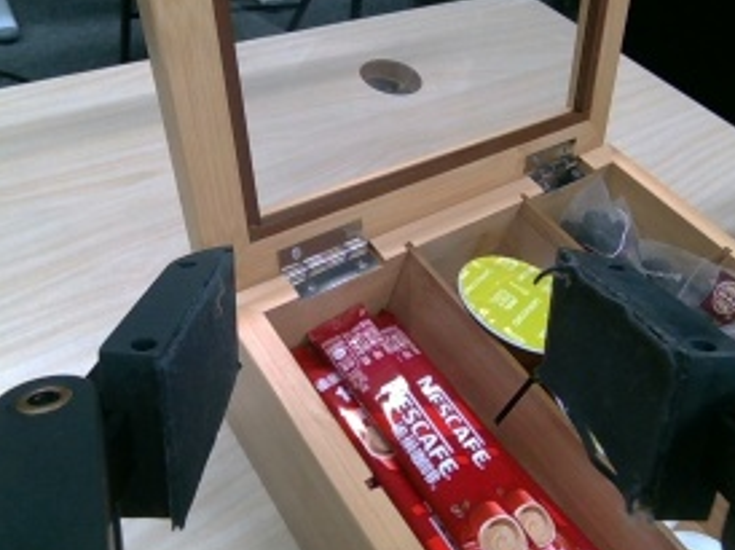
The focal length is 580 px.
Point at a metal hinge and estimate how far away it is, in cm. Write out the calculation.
Location: (331, 256)
Edge pixels: (317, 237), (336, 282)
Size in pixels = sqrt((336 - 317)^2 + (282 - 237)^2) = 49 px
Real size ≈ 1.8 cm
Distance from the camera = focal length * real size / size in pixels = 580 * 1.8 / 49 = 21.3 cm
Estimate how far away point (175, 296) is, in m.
0.086
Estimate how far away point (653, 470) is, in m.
0.074
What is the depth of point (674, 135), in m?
0.468
